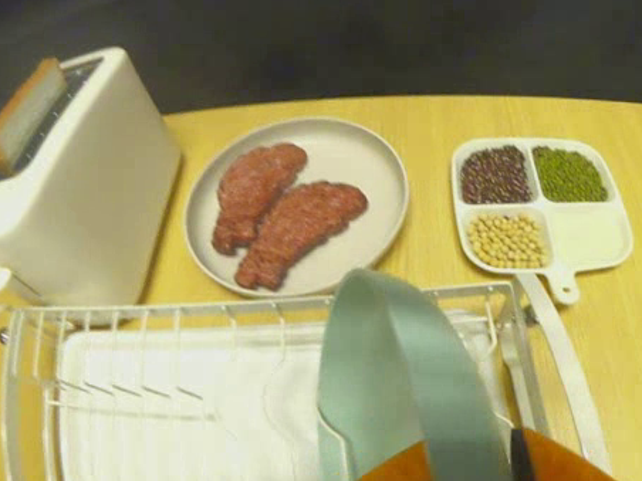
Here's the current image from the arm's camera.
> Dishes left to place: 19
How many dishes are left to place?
There are 19 dishes left to place.
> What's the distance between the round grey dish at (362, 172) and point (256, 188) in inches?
Estimated: 4.0 in.
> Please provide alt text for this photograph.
A gripper holds a pale green dish over a white wire rack on a wooden table, with a toaster, a plate of meat and a divided tray behind it.
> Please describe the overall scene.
A light wooden table holds a white toaster, a round plate with two brown pieces of what appears to be meat, and a white divided tray containing beans or similar small items. In the foreground, a pale green dish is held by an orange-tipped gripper over a white wire rack. The background behind the table is dark.
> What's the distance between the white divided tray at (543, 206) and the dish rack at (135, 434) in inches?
Best guess: 16.2 in.
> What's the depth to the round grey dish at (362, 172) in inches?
I'd say 17.1 in.
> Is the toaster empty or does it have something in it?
The toaster has a slice of bread sticking out of its top.
